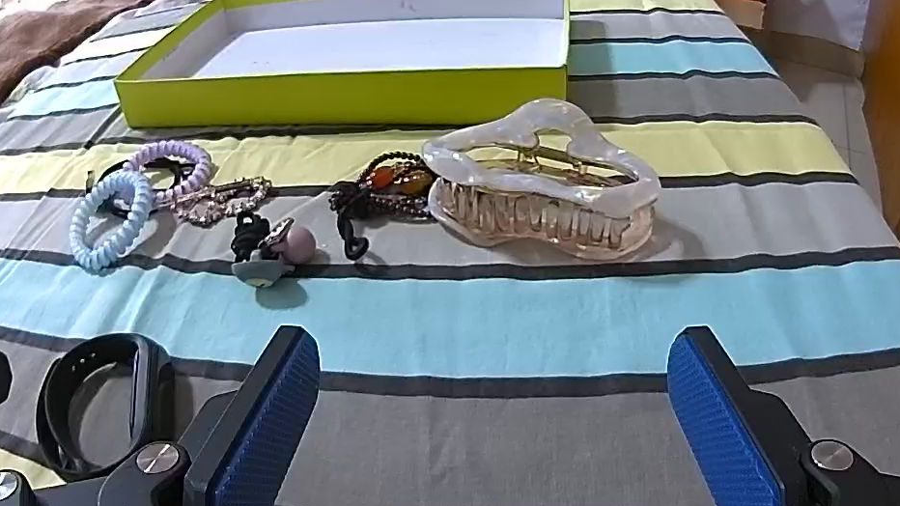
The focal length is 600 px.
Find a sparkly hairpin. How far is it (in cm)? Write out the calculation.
Position in the image: (587, 196)
Edge pixels: (425, 159), (660, 190)
Size in the image = √((660 - 425)² + (190 - 159)²) = 237 px
True size ≈ 8.8 cm
Depth = focal length · true size / size in the image = 600 · 8.8 / 237 = 22.3 cm
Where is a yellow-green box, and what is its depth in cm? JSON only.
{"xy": [409, 48], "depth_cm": 38.6}
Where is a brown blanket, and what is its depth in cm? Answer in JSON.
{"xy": [18, 9], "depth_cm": 78.1}
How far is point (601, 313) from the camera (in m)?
0.204
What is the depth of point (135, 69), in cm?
33.9
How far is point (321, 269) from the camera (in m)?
0.230
